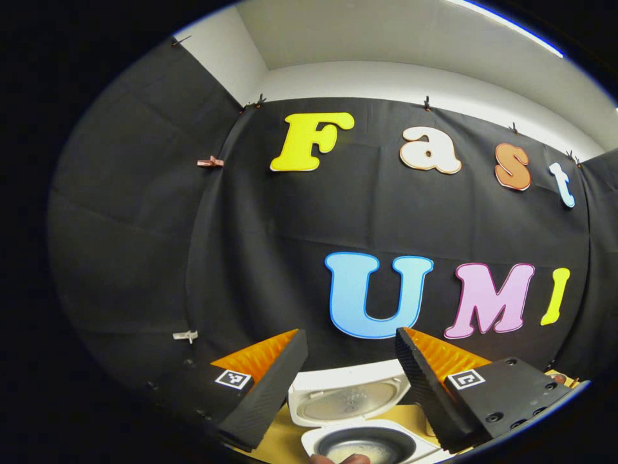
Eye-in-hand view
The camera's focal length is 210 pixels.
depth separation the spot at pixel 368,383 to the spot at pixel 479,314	22.1 cm
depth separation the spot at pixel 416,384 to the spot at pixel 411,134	55.9 cm
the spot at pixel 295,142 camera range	73.2 cm
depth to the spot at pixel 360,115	69.9 cm
